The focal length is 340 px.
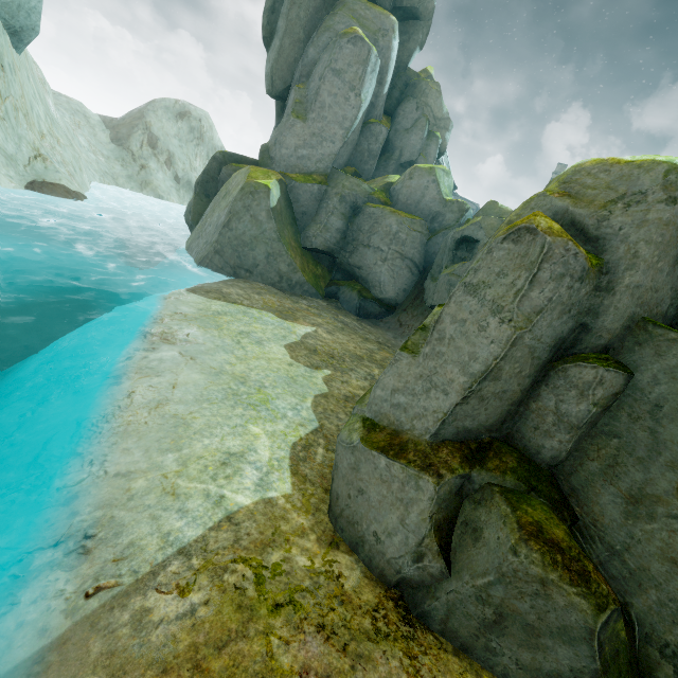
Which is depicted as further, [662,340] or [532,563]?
[662,340]

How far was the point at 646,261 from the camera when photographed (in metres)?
3.65

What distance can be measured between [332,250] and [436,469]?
670 inches

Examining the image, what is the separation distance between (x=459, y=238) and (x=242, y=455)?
13.5 meters

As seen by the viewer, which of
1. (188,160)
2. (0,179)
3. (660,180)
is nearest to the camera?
(660,180)

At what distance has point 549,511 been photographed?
3670mm

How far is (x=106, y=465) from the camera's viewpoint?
5113mm

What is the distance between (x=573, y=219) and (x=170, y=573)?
6166 millimetres

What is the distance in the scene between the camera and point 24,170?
21250 millimetres

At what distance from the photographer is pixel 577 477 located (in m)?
3.95

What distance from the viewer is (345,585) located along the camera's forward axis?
4066mm

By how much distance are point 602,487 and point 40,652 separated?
19.2 feet

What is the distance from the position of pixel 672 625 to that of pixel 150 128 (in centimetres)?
5785

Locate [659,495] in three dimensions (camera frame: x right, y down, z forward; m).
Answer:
(3.26, 1.59, 3.45)

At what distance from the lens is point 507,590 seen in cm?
329

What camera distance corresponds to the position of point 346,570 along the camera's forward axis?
14.0ft

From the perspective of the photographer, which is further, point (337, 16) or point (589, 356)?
point (337, 16)

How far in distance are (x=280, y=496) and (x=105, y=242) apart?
27891mm

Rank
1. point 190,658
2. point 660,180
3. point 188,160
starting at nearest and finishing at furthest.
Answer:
point 190,658
point 660,180
point 188,160

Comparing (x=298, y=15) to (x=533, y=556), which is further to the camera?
(x=298, y=15)

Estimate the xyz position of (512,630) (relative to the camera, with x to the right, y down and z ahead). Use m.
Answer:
(1.70, 2.87, 3.33)

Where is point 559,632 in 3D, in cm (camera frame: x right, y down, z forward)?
(202, 269, 310)

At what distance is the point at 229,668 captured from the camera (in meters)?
2.99
